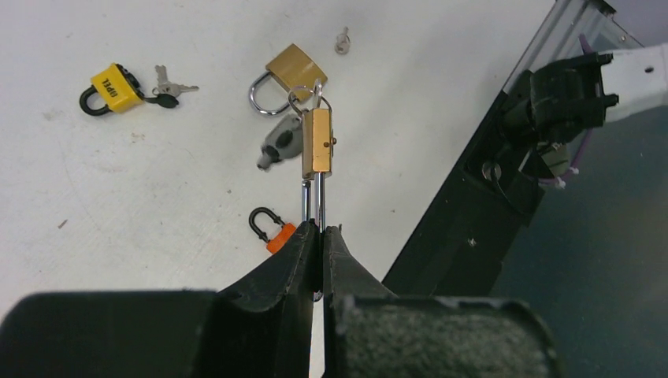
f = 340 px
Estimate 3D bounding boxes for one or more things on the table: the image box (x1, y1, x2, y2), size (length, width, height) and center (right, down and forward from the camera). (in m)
- yellow padlock: [80, 63, 143, 116]; [0.069, 0.046, 0.031]; [-0.262, -0.110, 0.395] m

